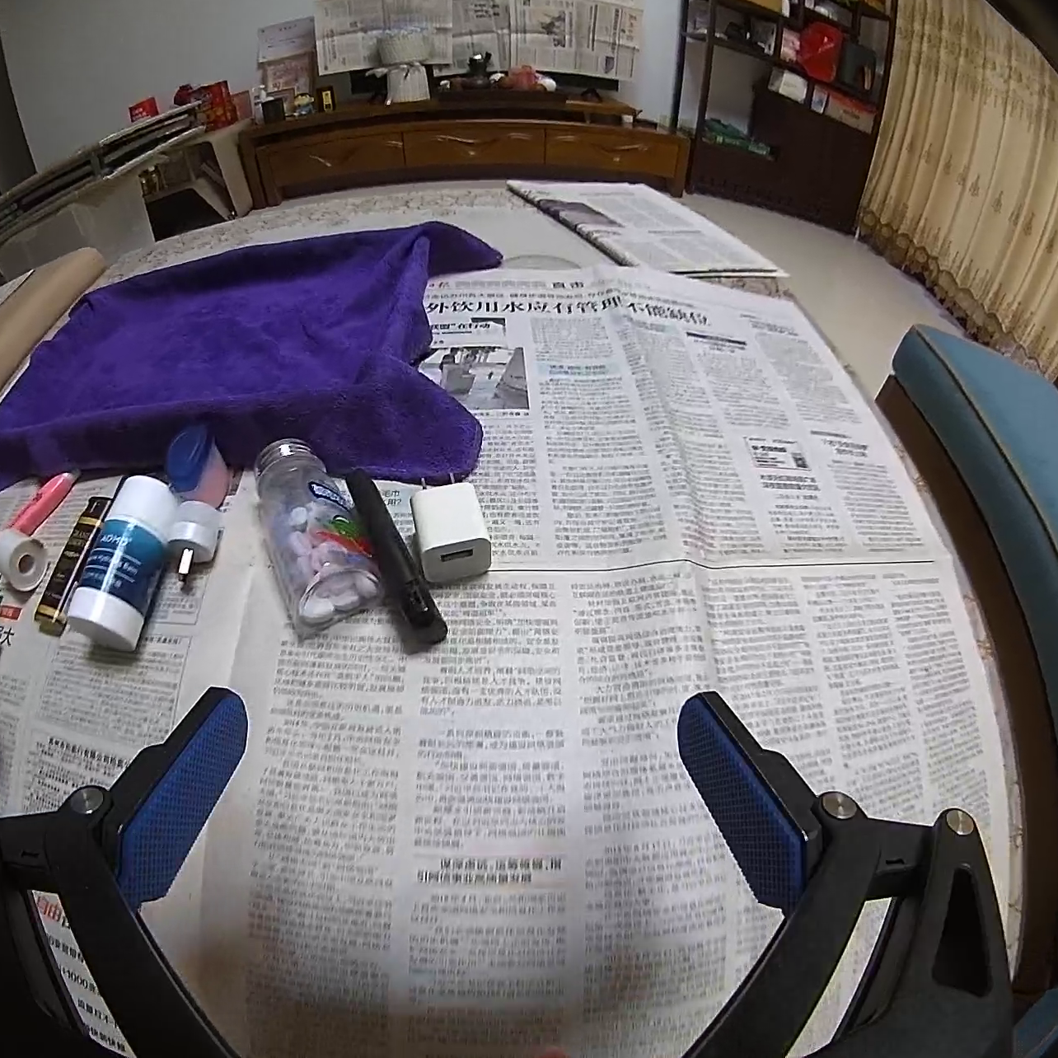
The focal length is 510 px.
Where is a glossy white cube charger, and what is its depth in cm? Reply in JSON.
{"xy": [450, 531], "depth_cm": 18.9}
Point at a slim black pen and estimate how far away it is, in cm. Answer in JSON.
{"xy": [395, 555], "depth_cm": 19.1}
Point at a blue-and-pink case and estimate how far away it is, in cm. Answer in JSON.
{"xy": [197, 470], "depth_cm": 20.8}
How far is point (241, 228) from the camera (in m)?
0.47
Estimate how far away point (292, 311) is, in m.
0.32
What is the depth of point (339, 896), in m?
0.14
